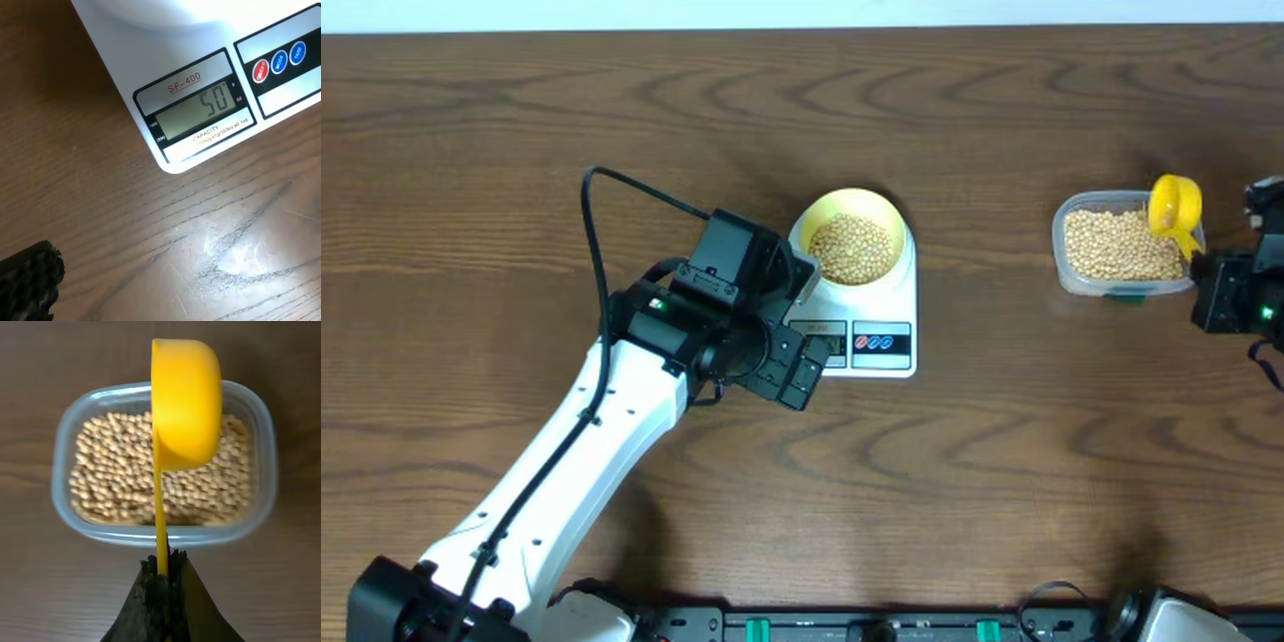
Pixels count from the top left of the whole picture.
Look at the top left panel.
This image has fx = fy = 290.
Is the pointing axis of your fingers within 10 mm of the display seen at (198, 106)? (Y/N)
=> N
Suppose you drive the end effector forward by 200 mm. Would you still come up short of the display seen at (198, 106)? (Y/N)
=> N
